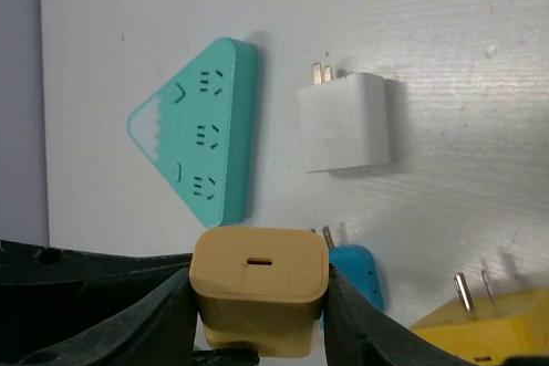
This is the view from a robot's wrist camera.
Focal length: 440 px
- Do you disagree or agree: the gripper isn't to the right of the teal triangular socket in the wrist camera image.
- Disagree
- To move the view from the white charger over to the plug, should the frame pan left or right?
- Left
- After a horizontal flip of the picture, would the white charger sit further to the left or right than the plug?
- Left
